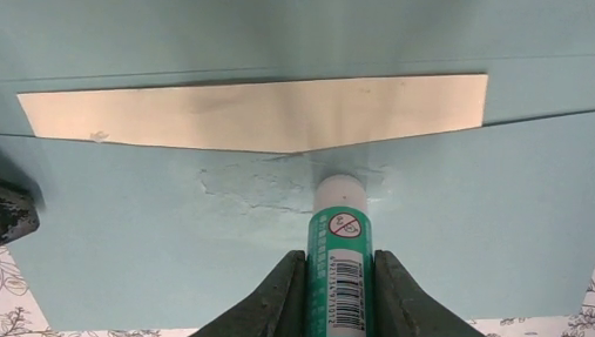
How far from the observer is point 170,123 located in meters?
0.162

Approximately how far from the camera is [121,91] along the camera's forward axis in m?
0.157

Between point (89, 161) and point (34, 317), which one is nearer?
point (89, 161)

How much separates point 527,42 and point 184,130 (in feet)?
0.344

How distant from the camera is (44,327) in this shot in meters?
0.221

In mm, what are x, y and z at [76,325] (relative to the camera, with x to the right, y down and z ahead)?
(-93, 67, 218)

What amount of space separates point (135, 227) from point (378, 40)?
0.108 meters

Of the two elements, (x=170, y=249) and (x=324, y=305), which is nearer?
(x=324, y=305)

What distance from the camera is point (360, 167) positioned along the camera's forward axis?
6.51 inches

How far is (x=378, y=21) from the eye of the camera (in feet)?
0.459

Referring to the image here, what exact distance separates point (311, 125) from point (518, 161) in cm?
6.8

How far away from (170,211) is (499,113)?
0.115 metres

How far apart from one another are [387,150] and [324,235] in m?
0.037

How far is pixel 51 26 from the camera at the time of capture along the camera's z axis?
5.83 inches

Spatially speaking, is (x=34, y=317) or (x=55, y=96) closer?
(x=55, y=96)

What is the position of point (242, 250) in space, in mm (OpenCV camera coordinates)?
(-20, 31, 189)

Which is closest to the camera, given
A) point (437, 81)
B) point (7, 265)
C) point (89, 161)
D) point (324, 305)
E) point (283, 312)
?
point (283, 312)

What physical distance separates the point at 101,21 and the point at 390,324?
112 mm

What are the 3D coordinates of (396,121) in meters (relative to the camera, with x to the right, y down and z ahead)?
(0.031, -0.014, 0.156)

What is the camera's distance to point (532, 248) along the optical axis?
0.586ft

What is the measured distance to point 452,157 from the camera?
161 mm

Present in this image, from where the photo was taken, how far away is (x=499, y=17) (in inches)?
5.38

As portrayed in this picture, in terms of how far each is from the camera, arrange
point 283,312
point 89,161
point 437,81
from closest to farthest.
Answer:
1. point 283,312
2. point 437,81
3. point 89,161
